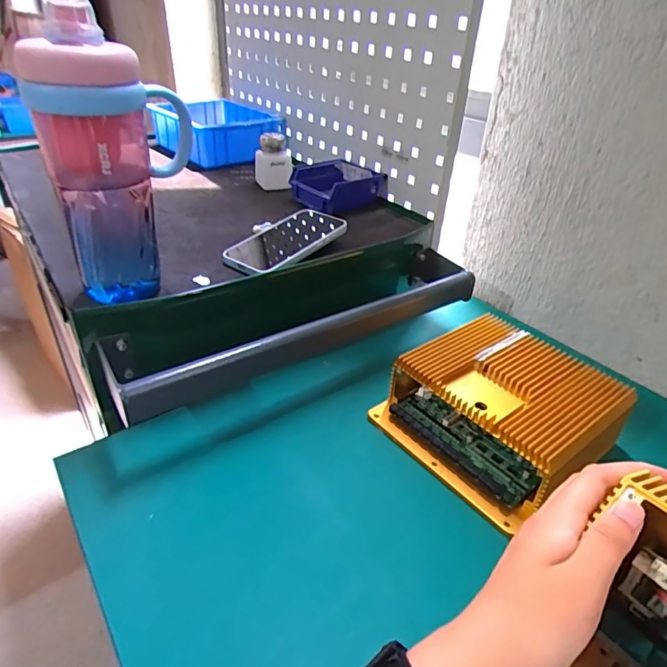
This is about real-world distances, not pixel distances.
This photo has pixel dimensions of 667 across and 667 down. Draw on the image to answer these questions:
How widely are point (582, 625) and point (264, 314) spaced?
1.627 ft

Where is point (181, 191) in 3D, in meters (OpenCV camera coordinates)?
(-0.228, -0.214, 0.723)

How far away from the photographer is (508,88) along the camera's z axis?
1.969 feet

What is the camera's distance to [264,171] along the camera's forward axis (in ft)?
2.469

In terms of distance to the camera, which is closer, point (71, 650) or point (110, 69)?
point (110, 69)

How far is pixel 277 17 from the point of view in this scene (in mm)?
790

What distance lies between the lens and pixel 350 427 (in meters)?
0.502

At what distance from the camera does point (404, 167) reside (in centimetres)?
67.8

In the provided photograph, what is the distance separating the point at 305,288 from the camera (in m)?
0.673

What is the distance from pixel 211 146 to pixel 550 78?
530 millimetres

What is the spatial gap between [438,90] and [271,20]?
15.47 inches

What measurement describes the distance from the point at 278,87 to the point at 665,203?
0.644m

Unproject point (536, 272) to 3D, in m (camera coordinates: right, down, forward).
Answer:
(0.278, -0.084, 0.657)

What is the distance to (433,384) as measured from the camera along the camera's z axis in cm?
46.7

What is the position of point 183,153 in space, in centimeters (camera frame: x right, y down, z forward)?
(-13.9, -16.7, 44.5)

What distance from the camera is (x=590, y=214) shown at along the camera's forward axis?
0.574 m

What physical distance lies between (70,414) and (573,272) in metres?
1.548

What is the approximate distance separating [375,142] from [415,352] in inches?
14.74

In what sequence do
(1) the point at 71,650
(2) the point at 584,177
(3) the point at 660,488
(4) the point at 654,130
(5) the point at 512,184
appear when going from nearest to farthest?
(3) the point at 660,488
(4) the point at 654,130
(2) the point at 584,177
(5) the point at 512,184
(1) the point at 71,650

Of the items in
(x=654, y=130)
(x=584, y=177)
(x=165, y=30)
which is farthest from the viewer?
(x=165, y=30)

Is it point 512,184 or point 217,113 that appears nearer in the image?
point 512,184

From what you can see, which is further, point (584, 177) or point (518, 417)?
point (584, 177)

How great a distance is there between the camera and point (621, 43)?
0.494 meters
